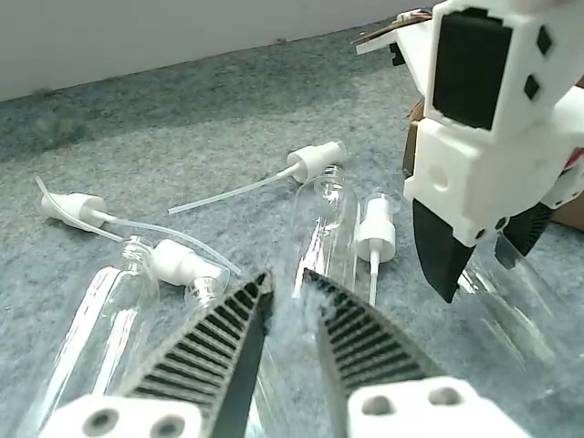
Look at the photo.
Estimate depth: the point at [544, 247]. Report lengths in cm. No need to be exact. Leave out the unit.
25
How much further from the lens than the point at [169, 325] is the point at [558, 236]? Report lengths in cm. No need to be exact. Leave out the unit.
4
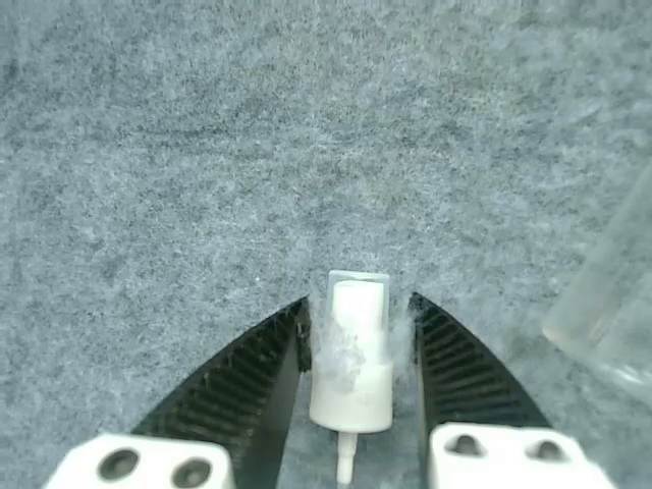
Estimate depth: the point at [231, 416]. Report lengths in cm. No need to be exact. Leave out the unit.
9
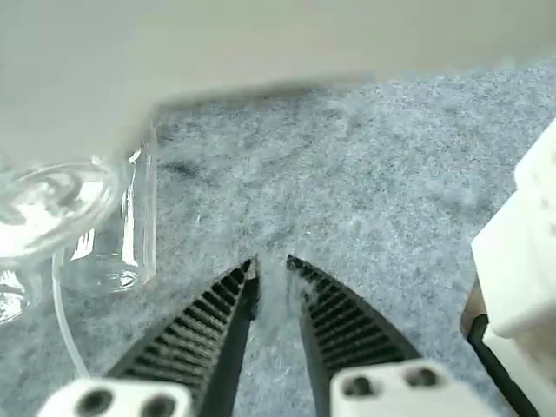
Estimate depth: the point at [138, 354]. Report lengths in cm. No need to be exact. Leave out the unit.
9
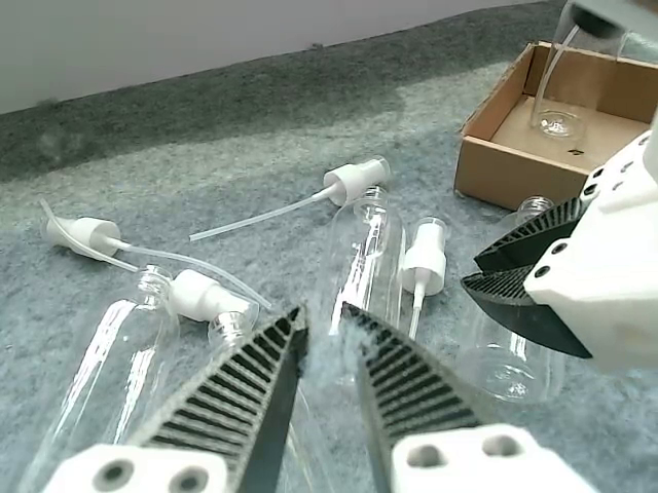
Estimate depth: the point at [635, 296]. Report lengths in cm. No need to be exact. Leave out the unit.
11
